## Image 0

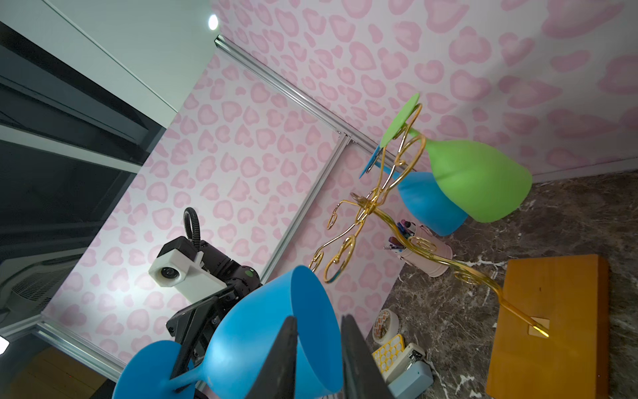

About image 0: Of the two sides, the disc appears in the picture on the left.
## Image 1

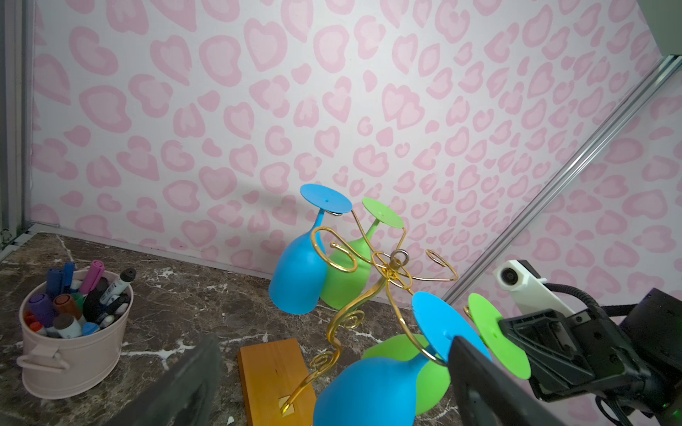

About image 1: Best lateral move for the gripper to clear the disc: left.
